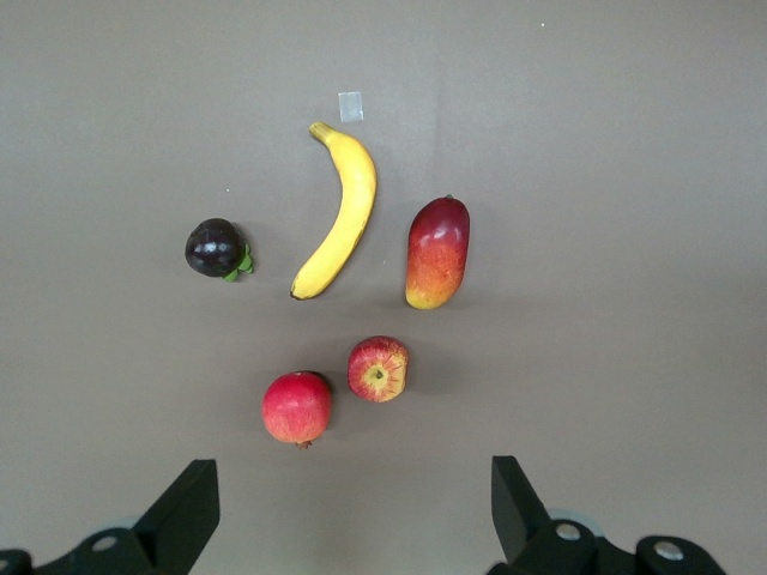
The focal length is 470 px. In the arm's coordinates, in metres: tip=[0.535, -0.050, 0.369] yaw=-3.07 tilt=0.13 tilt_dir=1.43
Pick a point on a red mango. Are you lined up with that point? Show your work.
Red mango: at (438, 240)
Spot straight below the gripper: (386, 278)
Offset right in the image ~ 0.054 m
Offset up in the image ~ 0.048 m
Image right, in the arm's axes = (cos(yaw), sin(yaw)) = (cos(-3.07), sin(-3.07)) = (-0.997, -0.072)
Image up, in the arm's axes = (-sin(yaw), cos(yaw)) = (0.072, -0.997)
Move = offset right * image right + offset up * image up = 0.054 * (-0.997, -0.072) + 0.048 * (0.072, -0.997) = (-0.050, -0.052) m
New position = tip + move = (0.535, -0.050) + (-0.050, -0.052) = (0.485, -0.102) m
Distance to move = sqrt((-0.050)**2 + (-0.052)**2) = 0.072 m
Lined up (within 0.02 m)? 0.072 >= 0.02, so no
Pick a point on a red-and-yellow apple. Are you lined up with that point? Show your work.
Red-and-yellow apple: at (376, 371)
Spot straight below the gripper: (386, 278)
Offset right in the image ~ -0.011 m
Offset up in the image ~ -0.090 m
Image right, in the arm's axes = (cos(yaw), sin(yaw)) = (cos(-3.07), sin(-3.07)) = (-0.997, -0.072)
Image up, in the arm's axes = (-sin(yaw), cos(yaw)) = (0.072, -0.997)
Move = offset right * image right + offset up * image up = -0.011 * (-0.997, -0.072) + (-0.090) * (0.072, -0.997) = (0.004, 0.091) m
New position = tip + move = (0.535, -0.050) + (0.004, 0.091) = (0.539, 0.041) m
Distance to move = sqrt(0.004**2 + 0.091**2) = 0.091 m
Lined up (within 0.02 m)? 0.091 >= 0.02, so no
